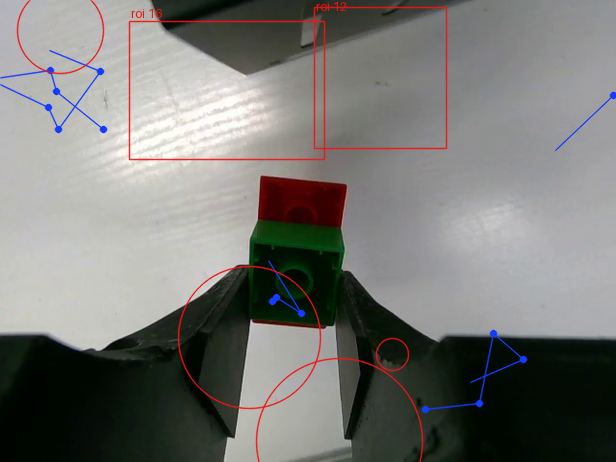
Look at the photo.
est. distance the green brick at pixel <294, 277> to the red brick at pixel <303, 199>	3 cm
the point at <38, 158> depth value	20 cm
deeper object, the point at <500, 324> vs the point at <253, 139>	The point at <500, 324>
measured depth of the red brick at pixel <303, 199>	14 cm
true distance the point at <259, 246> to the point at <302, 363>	14 cm
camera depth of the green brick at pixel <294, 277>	14 cm
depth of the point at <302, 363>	25 cm
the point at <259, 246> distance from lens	13 cm
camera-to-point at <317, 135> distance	20 cm
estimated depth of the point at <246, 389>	26 cm
